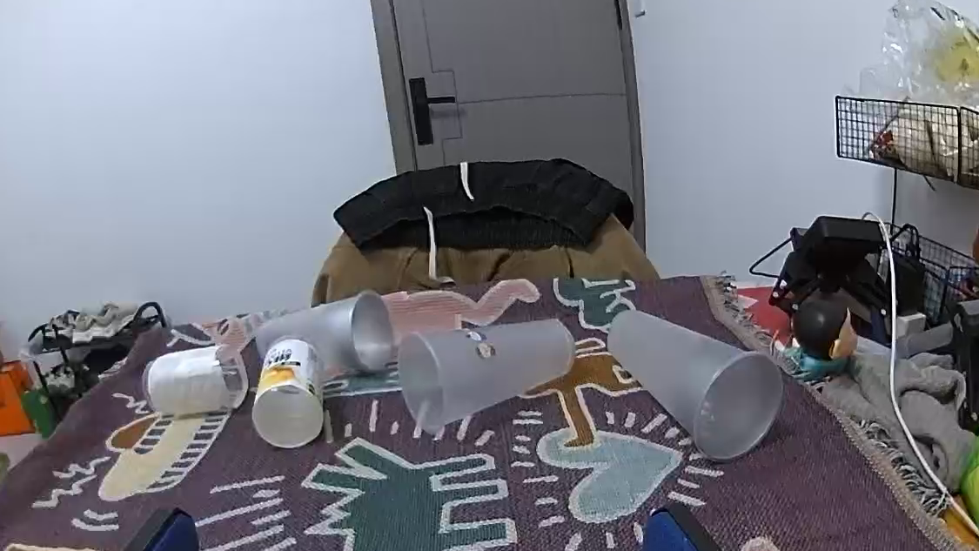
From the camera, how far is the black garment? 85.6cm
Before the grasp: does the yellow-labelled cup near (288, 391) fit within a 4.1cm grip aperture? nope
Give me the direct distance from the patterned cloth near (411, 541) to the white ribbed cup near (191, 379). 30.3cm
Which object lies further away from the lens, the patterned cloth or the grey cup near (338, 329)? the grey cup
